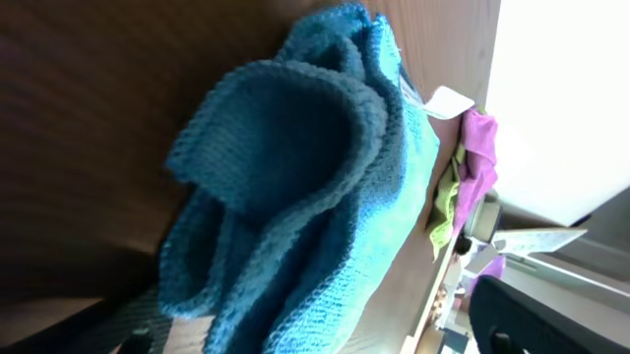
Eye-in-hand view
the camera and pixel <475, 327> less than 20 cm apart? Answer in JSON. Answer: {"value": true}
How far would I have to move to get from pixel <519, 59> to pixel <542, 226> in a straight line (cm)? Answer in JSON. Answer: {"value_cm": 109.9}
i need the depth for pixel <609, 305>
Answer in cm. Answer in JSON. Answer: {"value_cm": 248.9}
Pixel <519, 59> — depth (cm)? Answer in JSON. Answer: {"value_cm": 57.8}
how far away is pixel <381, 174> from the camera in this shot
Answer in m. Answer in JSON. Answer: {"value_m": 0.095}
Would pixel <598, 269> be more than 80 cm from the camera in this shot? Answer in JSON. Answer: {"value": true}
